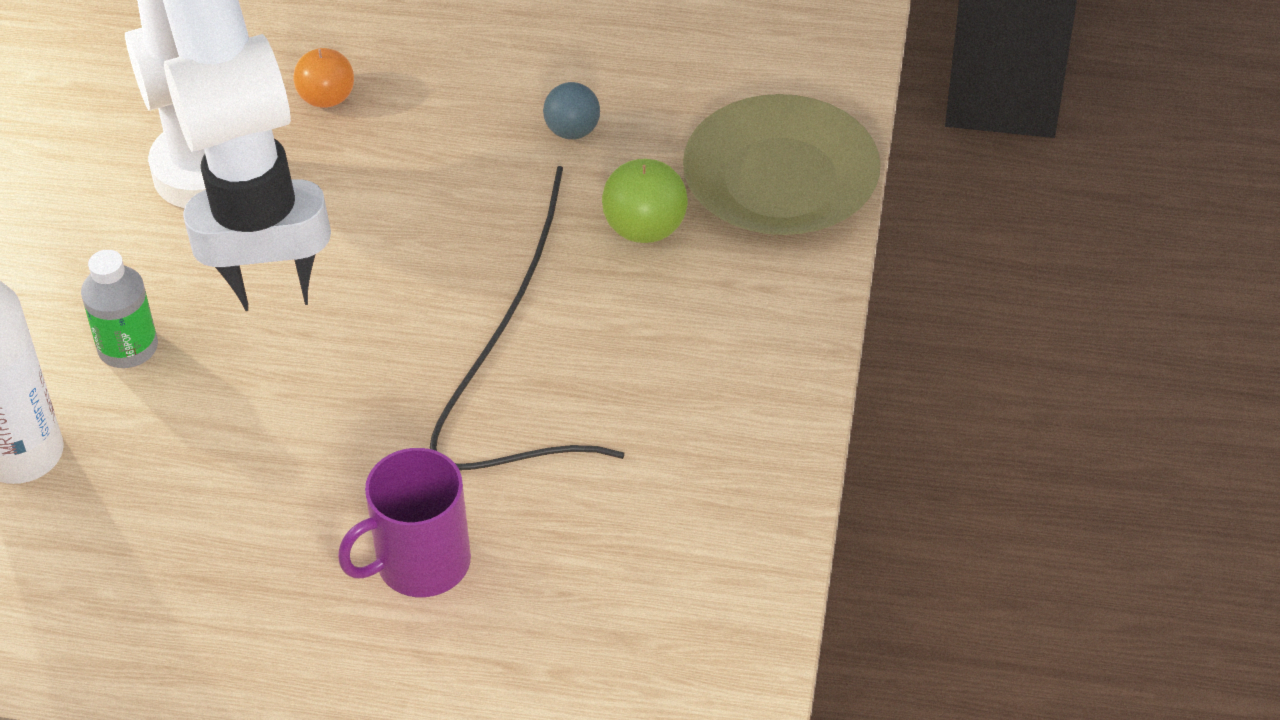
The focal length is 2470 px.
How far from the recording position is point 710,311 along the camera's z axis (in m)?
2.312

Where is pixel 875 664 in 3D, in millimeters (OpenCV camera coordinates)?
(267, 346, 2802)

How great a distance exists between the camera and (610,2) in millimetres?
2592

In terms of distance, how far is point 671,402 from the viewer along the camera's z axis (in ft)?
7.356

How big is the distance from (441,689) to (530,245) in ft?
1.654

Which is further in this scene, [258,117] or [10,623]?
[10,623]

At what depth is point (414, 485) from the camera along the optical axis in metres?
2.115

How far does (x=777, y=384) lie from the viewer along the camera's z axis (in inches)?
88.74

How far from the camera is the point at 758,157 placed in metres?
2.436

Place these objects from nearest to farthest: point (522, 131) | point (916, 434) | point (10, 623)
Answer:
point (10, 623) → point (522, 131) → point (916, 434)

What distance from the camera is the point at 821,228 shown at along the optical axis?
2.346 m

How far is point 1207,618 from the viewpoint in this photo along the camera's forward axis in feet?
9.302

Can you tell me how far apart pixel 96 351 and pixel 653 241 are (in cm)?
53.1

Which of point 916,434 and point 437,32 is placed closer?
point 437,32

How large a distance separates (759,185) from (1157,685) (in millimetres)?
800

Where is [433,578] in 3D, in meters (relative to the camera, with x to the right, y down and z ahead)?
(-0.175, 0.185, 2.090)

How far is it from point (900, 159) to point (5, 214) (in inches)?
52.62
